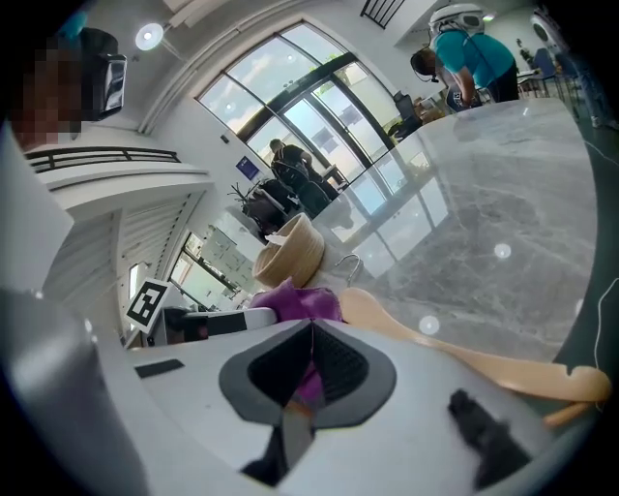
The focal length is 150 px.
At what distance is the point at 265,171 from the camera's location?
8.972 feet

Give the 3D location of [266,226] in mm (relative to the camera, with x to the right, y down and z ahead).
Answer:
(-807, -385, 2465)

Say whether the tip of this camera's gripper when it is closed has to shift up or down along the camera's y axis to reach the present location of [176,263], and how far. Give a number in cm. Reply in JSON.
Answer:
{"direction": "down", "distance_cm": 40.3}

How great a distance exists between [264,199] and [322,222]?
7.250 ft

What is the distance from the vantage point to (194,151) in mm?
2355

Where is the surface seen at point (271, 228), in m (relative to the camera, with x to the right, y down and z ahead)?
(-0.718, -0.349, 2.463)

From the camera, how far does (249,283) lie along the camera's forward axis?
3251 millimetres

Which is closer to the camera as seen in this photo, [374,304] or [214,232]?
[374,304]

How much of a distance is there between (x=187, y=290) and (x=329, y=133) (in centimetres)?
623.6

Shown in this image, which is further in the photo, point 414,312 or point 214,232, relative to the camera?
point 214,232

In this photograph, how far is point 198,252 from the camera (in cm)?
356.3

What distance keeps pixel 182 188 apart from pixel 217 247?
1380mm

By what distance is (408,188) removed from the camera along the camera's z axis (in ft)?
0.891

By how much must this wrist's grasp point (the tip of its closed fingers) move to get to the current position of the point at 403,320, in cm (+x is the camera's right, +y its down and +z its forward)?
(9.5, 1.6, 1.3)

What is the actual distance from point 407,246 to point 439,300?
9.1 centimetres

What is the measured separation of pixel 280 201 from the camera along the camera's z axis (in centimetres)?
270.8

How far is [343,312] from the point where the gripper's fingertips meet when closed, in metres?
0.084

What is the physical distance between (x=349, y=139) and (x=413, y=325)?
12.361ft

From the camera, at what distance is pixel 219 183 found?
8.859ft

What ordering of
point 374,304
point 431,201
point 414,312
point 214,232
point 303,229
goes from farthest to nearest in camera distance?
1. point 214,232
2. point 303,229
3. point 431,201
4. point 374,304
5. point 414,312

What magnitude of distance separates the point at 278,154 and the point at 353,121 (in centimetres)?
248.1

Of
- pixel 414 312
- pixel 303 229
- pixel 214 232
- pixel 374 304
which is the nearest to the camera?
pixel 414 312

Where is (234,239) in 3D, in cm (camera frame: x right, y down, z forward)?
(-160.6, -17.5, 279.0)

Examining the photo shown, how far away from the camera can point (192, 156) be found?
238.9 cm

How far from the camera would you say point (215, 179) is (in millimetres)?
2657

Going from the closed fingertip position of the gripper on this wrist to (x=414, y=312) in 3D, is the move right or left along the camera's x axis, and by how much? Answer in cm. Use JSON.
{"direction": "right", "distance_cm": 10.5}
